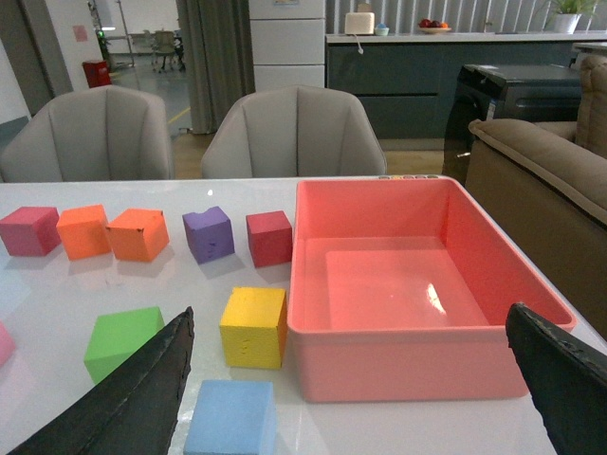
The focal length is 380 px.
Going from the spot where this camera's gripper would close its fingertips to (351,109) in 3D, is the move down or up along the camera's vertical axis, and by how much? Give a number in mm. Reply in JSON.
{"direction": "up", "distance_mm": 348}

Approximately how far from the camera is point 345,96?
1.022 metres

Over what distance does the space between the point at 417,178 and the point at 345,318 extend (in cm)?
25.5

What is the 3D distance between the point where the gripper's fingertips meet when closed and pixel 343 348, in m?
0.231

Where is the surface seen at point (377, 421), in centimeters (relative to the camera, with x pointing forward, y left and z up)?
(35.2, -6.8, -17.8)

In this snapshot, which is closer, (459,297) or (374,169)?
(459,297)

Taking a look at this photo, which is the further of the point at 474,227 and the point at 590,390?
the point at 474,227

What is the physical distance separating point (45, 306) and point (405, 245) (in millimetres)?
528

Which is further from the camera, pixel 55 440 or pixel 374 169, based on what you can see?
pixel 374 169

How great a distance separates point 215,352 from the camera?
42.7 cm

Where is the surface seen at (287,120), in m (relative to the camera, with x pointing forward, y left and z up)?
(1.032, 0.044, 0.304)

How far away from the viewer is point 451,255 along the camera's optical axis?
1.880 feet

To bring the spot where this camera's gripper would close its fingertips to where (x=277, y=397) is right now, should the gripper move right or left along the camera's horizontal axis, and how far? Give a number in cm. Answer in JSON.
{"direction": "left", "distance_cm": 3.4}

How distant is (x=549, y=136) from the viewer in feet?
4.215

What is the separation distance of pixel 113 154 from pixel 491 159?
1.382 m

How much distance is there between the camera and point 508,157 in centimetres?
139.0

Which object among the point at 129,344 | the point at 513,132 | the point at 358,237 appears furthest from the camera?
the point at 513,132

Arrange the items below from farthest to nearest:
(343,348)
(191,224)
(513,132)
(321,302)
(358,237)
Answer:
(513,132), (358,237), (191,224), (321,302), (343,348)

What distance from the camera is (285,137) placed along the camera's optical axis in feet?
3.407

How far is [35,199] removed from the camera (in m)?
0.817

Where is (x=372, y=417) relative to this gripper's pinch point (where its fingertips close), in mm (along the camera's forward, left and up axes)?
(256, -57, -154)

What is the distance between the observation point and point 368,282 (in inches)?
20.89

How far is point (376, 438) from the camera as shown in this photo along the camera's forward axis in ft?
1.110

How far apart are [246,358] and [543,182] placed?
1171mm

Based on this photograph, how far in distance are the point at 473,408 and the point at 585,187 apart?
0.937 m

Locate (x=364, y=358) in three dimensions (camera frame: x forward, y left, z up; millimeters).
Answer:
(326, -52, -110)

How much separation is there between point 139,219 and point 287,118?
0.577m
